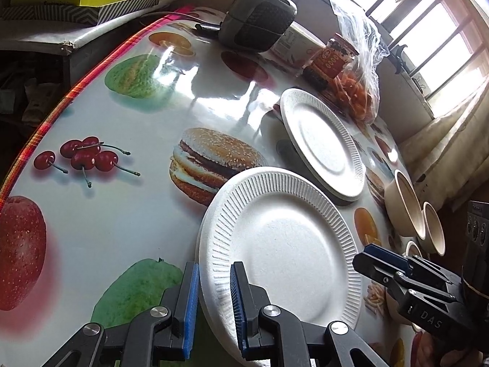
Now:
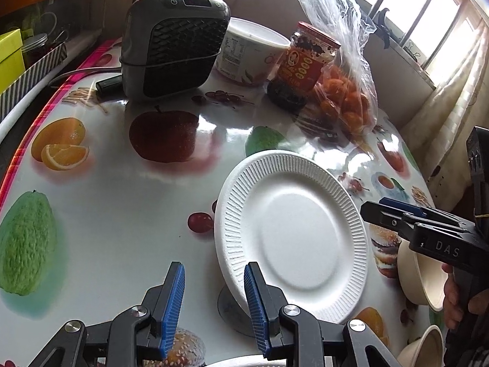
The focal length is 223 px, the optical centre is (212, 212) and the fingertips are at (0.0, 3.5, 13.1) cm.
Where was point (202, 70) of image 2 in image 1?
[269, 41]
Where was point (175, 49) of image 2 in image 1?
[263, 21]
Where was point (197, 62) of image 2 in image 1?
[270, 34]
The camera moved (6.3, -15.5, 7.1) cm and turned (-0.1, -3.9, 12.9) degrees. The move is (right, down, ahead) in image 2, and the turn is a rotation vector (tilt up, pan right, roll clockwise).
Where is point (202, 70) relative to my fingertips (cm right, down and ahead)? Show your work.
In image 1: (269, 41)
Lens distortion: too large to triangulate
Estimated depth ≈ 22.4 cm
Right of the camera ≈ -1.2 cm
Down from the camera ≈ -16.6 cm
Offset = (right, down, depth) − fingertips = (-1.2, -16.6, 22.4) − (0.0, 3.5, 13.1) = (-1.2, -20.1, 9.3) cm
Between the fingers? no
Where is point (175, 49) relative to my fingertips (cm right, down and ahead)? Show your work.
In image 1: (263, 21)
Lens distortion: too large to triangulate
Estimated depth ≈ 17.3 cm
Right of the camera ≈ -3.6 cm
Down from the camera ≈ -15.9 cm
Offset = (right, down, depth) − fingertips = (-3.6, -15.9, 17.3) − (0.0, 3.5, 13.1) = (-3.6, -19.4, 4.2) cm
Between the fingers? no
